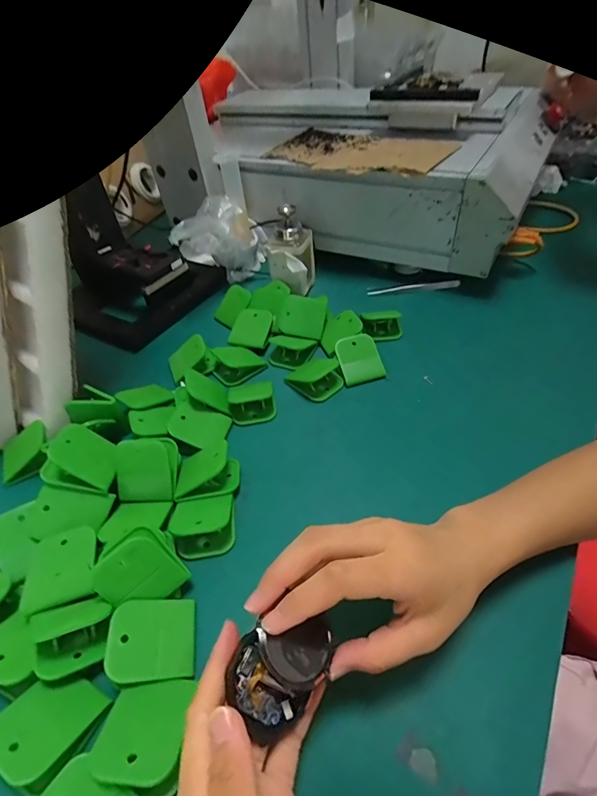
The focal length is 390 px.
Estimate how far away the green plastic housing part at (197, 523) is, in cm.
31.9
